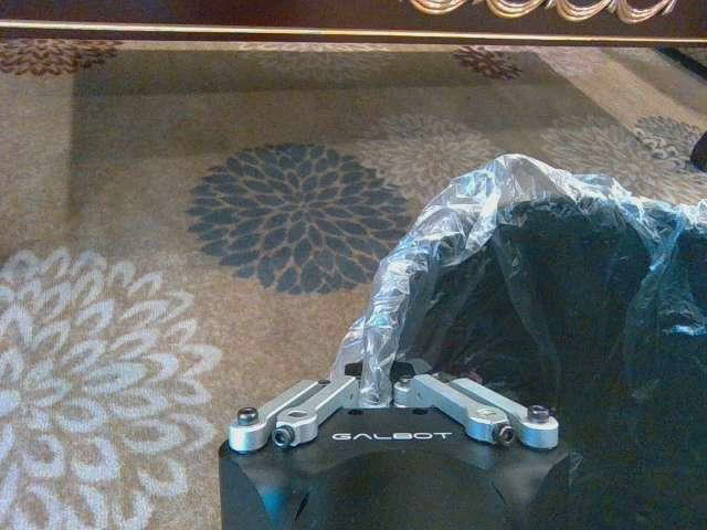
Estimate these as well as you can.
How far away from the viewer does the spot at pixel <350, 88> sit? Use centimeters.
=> 105.9
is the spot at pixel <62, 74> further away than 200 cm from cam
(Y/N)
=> N.
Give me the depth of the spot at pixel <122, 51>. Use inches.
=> 39.2
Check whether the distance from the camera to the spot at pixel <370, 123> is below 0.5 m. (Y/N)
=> N.
